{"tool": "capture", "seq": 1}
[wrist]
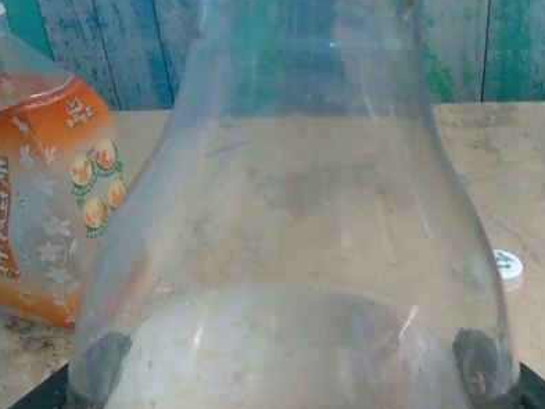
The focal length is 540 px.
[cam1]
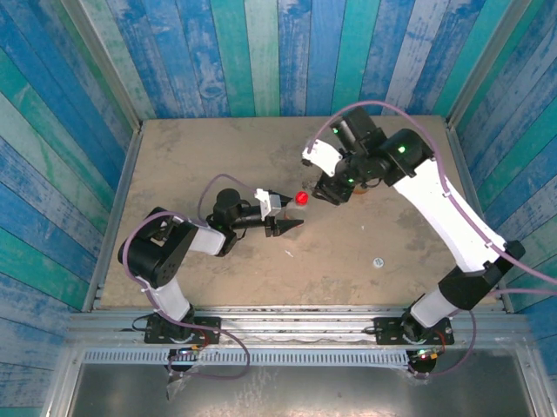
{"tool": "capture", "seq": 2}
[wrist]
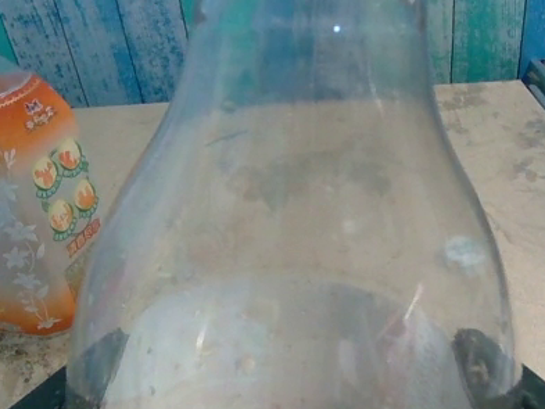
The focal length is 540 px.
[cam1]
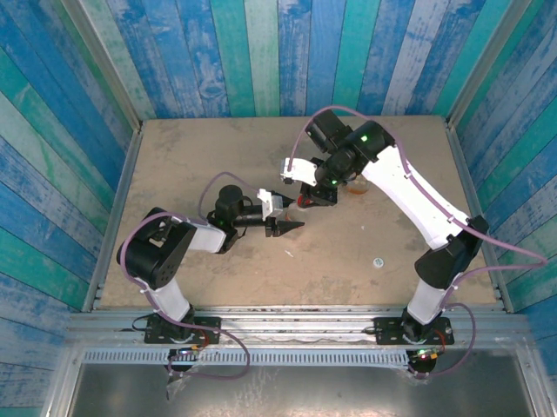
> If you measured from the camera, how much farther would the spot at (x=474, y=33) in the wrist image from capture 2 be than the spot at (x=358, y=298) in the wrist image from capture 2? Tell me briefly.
Estimated 22.0 inches.
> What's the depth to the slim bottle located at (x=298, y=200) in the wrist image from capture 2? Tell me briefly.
That's 2.7 inches.
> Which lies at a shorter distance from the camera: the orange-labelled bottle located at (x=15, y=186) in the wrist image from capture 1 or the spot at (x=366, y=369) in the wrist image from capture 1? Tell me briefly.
The spot at (x=366, y=369) in the wrist image from capture 1 is closest.
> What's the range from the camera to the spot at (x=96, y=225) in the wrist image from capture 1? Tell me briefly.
Looks like 12.3 inches.
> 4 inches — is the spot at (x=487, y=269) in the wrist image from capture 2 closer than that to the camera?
Yep.
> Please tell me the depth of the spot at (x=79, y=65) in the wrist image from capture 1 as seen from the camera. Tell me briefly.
29.2 inches, roughly.
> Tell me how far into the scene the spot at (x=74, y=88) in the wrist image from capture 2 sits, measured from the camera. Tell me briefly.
It's 28.9 inches away.
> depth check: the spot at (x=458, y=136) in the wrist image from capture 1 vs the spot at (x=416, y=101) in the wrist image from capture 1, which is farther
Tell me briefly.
I think the spot at (x=458, y=136) in the wrist image from capture 1.
